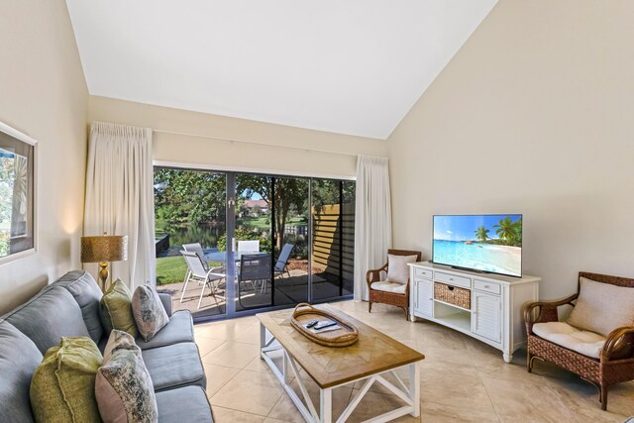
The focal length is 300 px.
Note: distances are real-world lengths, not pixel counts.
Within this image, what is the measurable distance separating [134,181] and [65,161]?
80 centimetres

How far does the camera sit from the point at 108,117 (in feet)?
11.0

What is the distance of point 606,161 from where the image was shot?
2.62m

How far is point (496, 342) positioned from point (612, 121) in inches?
86.5

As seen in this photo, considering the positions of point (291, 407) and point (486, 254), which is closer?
point (291, 407)

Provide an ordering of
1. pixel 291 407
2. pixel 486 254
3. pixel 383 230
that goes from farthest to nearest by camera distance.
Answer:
pixel 383 230, pixel 486 254, pixel 291 407

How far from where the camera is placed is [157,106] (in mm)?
3545

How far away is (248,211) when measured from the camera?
13.4 feet

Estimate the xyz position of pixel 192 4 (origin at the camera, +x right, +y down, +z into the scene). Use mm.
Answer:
(-1123, -1870, 2732)

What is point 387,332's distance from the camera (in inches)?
139

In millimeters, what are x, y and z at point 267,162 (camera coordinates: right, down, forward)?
(-669, -662, 4125)

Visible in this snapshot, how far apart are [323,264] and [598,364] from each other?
3.23 m

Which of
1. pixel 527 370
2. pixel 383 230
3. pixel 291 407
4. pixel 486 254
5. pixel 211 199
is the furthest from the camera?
pixel 383 230

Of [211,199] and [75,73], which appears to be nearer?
[75,73]

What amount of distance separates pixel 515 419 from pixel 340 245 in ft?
10.3

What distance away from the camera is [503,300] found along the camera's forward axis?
112 inches

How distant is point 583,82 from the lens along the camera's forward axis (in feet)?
9.03

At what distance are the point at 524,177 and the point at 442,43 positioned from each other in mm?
1902

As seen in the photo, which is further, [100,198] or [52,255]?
[100,198]

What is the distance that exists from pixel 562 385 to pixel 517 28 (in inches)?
136

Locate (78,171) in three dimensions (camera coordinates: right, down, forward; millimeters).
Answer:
(-2369, -394, 3008)

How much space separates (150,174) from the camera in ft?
11.3

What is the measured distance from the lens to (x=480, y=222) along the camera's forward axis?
3.24 m
